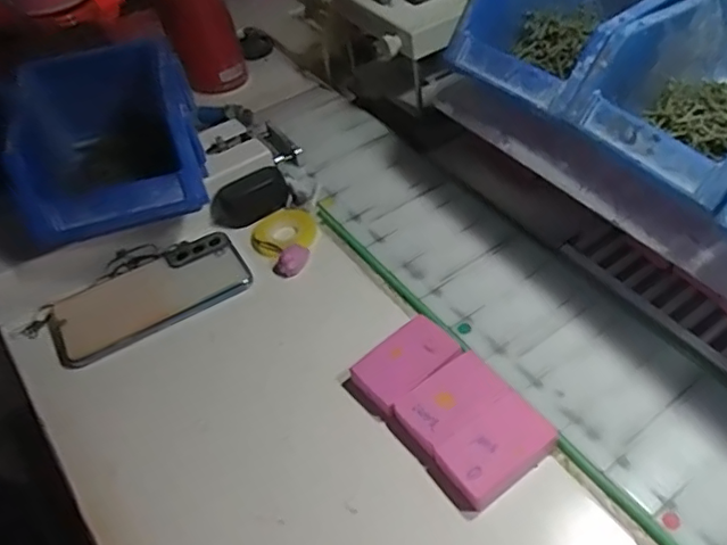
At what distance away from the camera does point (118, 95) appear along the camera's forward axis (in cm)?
61.4

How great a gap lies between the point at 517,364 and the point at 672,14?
0.257 m

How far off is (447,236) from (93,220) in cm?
27.7

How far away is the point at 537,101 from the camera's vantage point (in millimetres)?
426

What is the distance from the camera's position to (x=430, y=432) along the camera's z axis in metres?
0.403

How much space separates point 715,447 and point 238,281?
1.234ft

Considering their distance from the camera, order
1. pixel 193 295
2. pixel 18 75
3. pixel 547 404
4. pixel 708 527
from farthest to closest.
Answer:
pixel 18 75
pixel 193 295
pixel 547 404
pixel 708 527

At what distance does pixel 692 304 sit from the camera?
45.7cm

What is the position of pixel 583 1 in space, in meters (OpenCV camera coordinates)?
(0.186, -0.229, 0.521)

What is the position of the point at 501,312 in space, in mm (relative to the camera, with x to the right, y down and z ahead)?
(106, 31, 473)

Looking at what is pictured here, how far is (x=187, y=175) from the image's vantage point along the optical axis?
19.88 inches

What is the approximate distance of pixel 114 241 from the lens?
1.816 ft

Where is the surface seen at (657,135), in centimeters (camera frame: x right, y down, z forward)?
(17.7, -8.3, 36.3)

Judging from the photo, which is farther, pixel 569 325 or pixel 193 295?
pixel 193 295

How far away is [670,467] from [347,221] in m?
0.329

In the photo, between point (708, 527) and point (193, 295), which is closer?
point (708, 527)

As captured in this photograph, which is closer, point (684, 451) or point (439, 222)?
point (684, 451)

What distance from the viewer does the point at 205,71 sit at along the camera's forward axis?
0.882 m

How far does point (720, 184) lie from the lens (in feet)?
1.076

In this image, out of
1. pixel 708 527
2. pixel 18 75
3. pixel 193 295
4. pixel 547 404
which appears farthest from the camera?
pixel 18 75

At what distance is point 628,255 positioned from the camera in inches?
19.71

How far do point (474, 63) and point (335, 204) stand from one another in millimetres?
184
